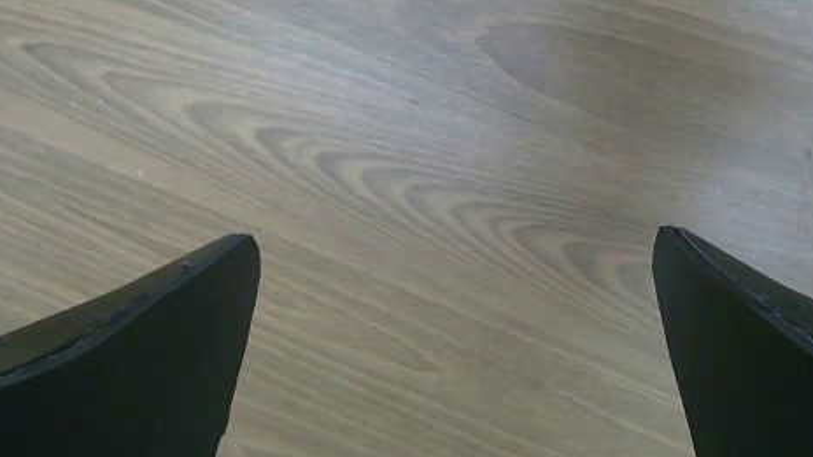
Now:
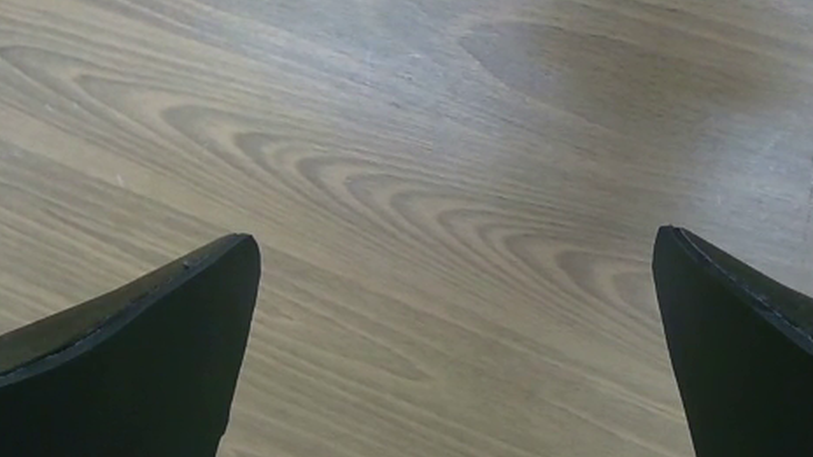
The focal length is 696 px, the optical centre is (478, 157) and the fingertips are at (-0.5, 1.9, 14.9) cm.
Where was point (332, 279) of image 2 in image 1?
[345, 271]
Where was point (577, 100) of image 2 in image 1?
[585, 97]
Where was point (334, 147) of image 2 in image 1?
[352, 141]
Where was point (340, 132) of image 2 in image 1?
[359, 127]
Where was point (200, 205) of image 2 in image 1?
[219, 199]
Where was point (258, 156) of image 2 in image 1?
[277, 151]
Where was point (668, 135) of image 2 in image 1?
[671, 130]
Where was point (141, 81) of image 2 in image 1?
[166, 78]
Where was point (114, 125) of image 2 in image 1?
[138, 120]
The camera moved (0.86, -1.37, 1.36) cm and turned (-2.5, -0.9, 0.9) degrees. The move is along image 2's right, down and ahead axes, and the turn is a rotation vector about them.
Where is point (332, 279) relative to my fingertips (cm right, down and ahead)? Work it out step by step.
Match in image 1: (345, 271)
Lens distortion: small
Corrected for the turn = (345, 271) rotated by (2.5, 0.9, -0.9) degrees = (359, 242)
Disparity in y = 242 − 279 = -37 px
Pixels from centre = 242 − 157 = 85 px
Depth = (focal length × move down − pixels from centre × move ahead) / disparity = (696 × (-1.37) − 85 × 1.36) / (-37) = (-953.52 − 115.6) / (-37) = -1069.12 / (-37) = 28.9 cm
Right of the camera = (x − centre x) × depth / focal length = (332 − 478) × 28.9 / 696 = -6.1 cm
Down from the camera = (y − centre y) × depth / focal length = (279 − 157) × 28.9 / 696 = 5.1 cm
From the fingertips = (right, down, depth) − fingertips = (-6.1, 5.1, 28.9) − (-0.5, 1.9, 14.9) = (-5.6, 3.2, 14.0) cm
Between the fingers? no
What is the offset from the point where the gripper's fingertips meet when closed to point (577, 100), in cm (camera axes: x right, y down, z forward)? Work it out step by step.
Match in image 1: (585, 97)
Lens distortion: small
Corrected for the turn = (585, 97) rotated by (2.5, 0.9, -0.9) degrees = (596, 64)
Disparity in y = 64 − 100 = -36 px
Pixels from centre = 64 − 157 = -93 px
Depth = (focal length × move down − pixels from centre × move ahead) / disparity = (696 × (-1.37) − (-93) × 1.36) / (-36) = (-953.52 − (-126.48)) / (-36) = -827.04 / (-36) = 23.0 cm
Right of the camera = (x − centre x) × depth / focal length = (577 − 478) × 23.0 / 696 = 3.3 cm
Down from the camera = (y − centre y) × depth / focal length = (100 − 157) × 23.0 / 696 = -1.9 cm
From the fingertips = (right, down, depth) − fingertips = (3.3, -1.9, 23.0) − (-0.5, 1.9, 14.9) = (3.8, -3.8, 8.1) cm
Between the fingers? no
